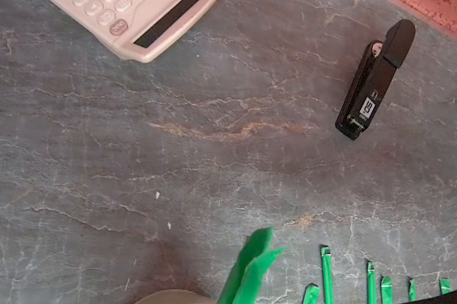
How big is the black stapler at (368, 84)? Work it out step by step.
Physical span ≈ 15.2 cm
Opposite edges: (343, 132), (403, 19)
Apparent span = √((403 − 343)² + (132 − 19)²) = 128 px
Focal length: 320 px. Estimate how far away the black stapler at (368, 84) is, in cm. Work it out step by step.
Distance from the camera = focal length × physical span / apparent span = 320 × 15.2 / 128 = 38.0 cm
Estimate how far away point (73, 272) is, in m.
0.261
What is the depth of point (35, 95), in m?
0.278
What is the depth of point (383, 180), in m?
0.402
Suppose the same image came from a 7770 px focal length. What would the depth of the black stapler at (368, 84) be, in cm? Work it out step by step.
Distance from the camera = focal length × physical span / apparent span = 7770 × 15.2 / 128 = 922.7 cm
